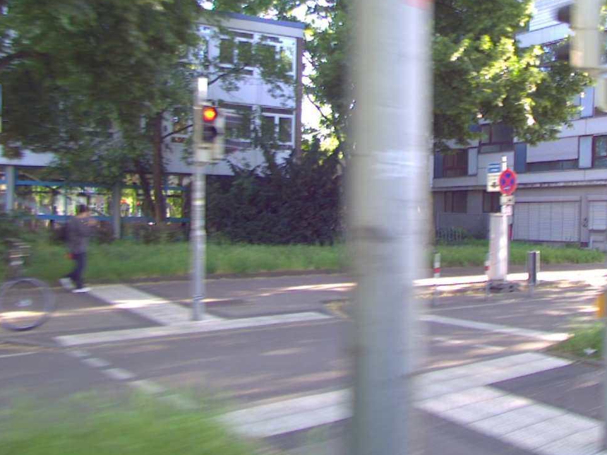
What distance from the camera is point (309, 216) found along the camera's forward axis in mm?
27491

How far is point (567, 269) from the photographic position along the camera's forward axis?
19.1 meters

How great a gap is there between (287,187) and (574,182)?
56.7 feet

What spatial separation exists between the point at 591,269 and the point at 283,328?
13908 millimetres

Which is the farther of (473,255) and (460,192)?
(460,192)

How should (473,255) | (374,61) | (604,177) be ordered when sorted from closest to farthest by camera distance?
(374,61) → (473,255) → (604,177)

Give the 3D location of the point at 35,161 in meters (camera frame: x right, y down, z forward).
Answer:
(-12.36, -2.93, 30.81)

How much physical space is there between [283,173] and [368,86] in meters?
29.5

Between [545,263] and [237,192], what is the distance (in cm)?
1266

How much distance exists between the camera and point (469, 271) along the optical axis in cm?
1752

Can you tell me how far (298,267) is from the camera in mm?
16218

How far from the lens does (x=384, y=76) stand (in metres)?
2.60

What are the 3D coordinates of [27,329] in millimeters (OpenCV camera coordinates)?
(-3546, 1270, 8592)

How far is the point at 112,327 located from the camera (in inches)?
346

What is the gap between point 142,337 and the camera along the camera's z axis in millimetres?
8187

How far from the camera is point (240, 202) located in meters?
26.6

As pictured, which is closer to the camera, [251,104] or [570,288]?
[570,288]

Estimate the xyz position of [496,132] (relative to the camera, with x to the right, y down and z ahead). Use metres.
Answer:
(12.88, -6.06, 40.57)

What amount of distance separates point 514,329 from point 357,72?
21.7 ft

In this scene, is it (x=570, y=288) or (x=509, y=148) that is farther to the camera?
(x=509, y=148)

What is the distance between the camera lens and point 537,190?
3600 centimetres

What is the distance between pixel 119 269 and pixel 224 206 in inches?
502

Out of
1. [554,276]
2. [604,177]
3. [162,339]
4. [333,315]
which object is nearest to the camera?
[162,339]
